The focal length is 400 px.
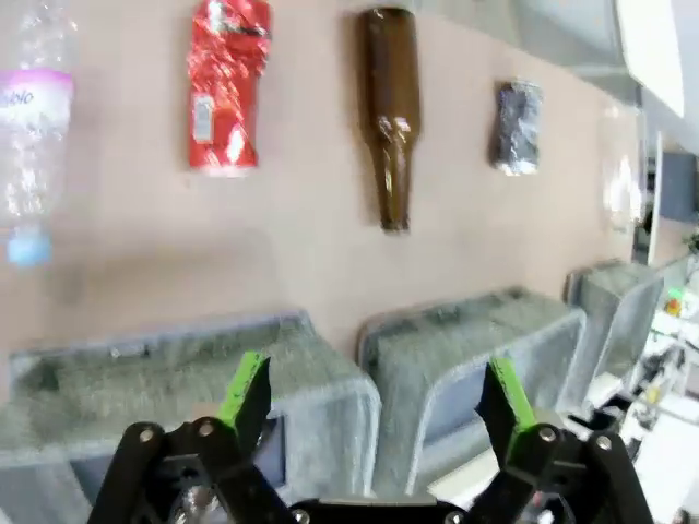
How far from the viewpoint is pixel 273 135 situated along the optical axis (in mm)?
310

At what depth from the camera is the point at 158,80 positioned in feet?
0.794

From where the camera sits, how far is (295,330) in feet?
1.115

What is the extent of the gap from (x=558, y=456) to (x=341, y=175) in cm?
31.1

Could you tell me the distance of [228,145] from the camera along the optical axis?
0.274m

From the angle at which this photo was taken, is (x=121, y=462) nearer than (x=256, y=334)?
Yes

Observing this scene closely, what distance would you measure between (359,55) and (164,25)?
17.9cm

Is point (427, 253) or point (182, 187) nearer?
point (182, 187)

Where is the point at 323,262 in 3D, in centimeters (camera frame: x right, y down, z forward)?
(-1.6, -0.7, 36.6)

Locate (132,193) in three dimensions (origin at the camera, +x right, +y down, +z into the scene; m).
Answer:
(-0.146, -0.054, 0.248)

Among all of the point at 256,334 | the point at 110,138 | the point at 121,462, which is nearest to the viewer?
the point at 121,462

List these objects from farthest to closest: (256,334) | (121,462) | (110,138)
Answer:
(256,334)
(110,138)
(121,462)

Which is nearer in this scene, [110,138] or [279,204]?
[110,138]

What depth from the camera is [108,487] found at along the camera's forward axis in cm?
7.3

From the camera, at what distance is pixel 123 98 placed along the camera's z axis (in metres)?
0.229

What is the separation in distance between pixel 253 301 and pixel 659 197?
5.810 feet

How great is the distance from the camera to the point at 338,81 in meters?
0.333

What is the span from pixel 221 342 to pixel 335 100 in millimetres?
233

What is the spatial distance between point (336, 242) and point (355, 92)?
143 mm

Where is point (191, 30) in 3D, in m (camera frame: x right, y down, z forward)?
(-0.112, -0.181, 0.245)

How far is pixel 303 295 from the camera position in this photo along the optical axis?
0.356 m

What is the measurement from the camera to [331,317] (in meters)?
0.377

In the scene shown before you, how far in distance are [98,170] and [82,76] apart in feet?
0.226
